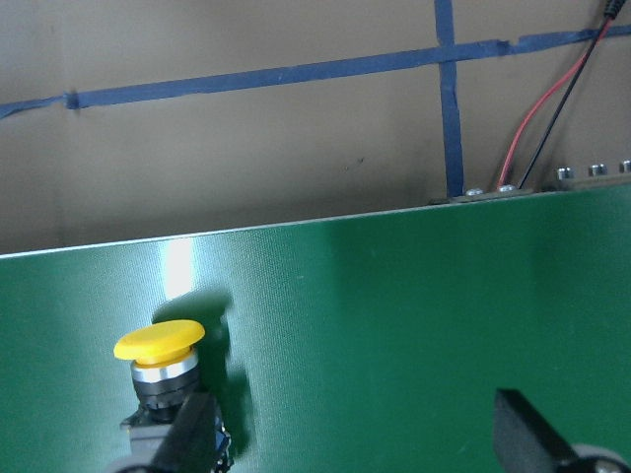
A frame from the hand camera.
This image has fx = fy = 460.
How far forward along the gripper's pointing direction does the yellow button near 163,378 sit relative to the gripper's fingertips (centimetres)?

Approx. 4.8 cm.

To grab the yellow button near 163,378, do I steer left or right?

From what I can see, left.

